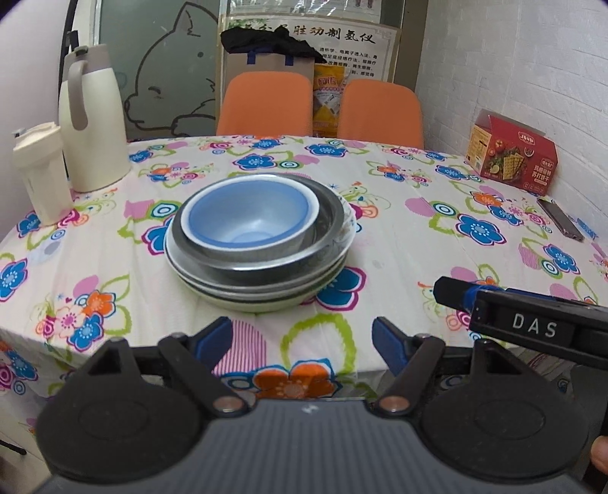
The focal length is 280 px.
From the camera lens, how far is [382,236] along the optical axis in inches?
12.98

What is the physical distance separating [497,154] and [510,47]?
0.51m

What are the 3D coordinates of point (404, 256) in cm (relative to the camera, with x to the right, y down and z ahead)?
(10.0, 0.4, 30.4)

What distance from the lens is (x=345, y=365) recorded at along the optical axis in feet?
0.64

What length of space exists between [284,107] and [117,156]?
71.0 cm

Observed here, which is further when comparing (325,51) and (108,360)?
(325,51)

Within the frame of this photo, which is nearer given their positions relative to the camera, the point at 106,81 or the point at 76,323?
the point at 76,323

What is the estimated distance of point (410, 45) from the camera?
116.9 cm

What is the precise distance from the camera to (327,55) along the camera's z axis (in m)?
1.22

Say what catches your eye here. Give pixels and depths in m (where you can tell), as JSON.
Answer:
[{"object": "steel bowl", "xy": [322, 243], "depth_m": 0.204}, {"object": "cream tumbler", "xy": [42, 178]}, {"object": "red cracker box", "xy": [511, 154], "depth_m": 0.525}, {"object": "phone", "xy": [560, 219]}, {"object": "cream thermos jug", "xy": [93, 121], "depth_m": 0.308}, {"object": "flowered tablecloth", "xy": [418, 228], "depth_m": 0.355}]

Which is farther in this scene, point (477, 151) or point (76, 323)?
point (477, 151)

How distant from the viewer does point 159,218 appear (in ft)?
1.05

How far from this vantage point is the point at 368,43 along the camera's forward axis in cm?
117.5

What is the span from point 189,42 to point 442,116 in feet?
4.50

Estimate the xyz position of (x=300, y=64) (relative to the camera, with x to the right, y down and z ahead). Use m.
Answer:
(-0.064, -0.877, 1.105)

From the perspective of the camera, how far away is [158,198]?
0.36 m

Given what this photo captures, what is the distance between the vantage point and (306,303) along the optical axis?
238mm

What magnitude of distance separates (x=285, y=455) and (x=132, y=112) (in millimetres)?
1897
